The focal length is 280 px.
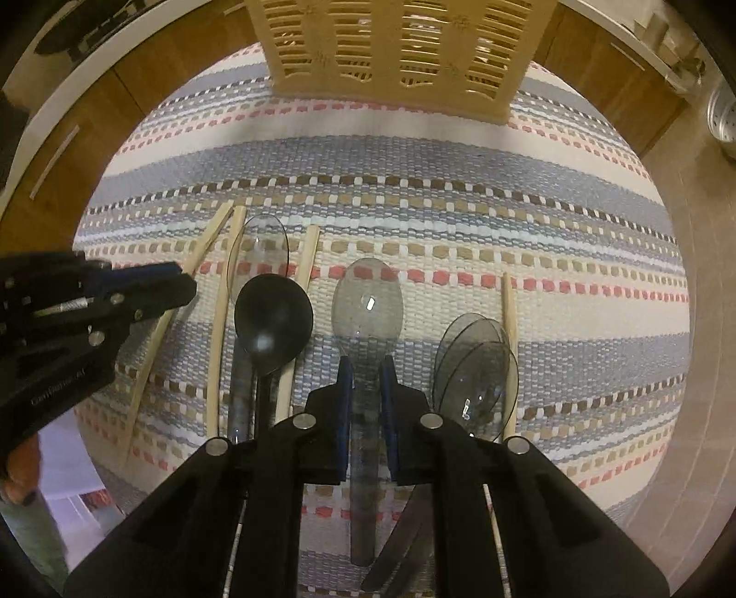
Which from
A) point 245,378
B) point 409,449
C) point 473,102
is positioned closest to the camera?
point 409,449

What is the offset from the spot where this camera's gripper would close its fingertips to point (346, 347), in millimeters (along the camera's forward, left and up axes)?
(4, 11, 14)

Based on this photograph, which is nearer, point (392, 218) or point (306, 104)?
point (392, 218)

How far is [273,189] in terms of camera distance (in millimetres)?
153

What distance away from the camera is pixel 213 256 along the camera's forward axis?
0.478 feet

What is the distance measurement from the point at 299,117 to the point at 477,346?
0.185 meters

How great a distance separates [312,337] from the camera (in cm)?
13.5

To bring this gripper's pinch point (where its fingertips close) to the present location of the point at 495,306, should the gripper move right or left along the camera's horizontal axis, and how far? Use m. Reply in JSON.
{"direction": "right", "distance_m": 0.064}

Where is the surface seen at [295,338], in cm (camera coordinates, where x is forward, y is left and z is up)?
(11.9, 3.1, -1.7)

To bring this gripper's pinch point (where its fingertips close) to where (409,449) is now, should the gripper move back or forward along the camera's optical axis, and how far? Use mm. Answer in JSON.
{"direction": "back", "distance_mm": 59}

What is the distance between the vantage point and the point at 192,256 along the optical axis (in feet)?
0.472

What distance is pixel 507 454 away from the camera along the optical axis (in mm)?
61

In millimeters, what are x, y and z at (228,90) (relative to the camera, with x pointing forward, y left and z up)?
(180, 126, 189)

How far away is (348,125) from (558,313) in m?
0.175

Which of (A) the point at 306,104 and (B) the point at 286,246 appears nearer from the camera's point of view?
(B) the point at 286,246

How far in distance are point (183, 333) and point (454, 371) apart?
0.478 ft

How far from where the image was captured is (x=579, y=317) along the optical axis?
0.133m

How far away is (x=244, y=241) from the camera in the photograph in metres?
0.146

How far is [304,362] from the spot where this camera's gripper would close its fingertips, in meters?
0.032

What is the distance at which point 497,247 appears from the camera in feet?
0.469

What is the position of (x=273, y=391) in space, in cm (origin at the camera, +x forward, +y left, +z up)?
(12.8, 4.6, -4.5)

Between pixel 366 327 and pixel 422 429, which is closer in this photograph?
pixel 422 429

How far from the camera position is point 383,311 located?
0.447 feet

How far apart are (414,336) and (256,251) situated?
0.094 m

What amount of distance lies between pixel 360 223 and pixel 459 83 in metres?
0.119

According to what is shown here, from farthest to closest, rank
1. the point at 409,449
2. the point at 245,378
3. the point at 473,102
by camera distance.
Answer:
the point at 473,102
the point at 245,378
the point at 409,449

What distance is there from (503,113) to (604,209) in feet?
0.340
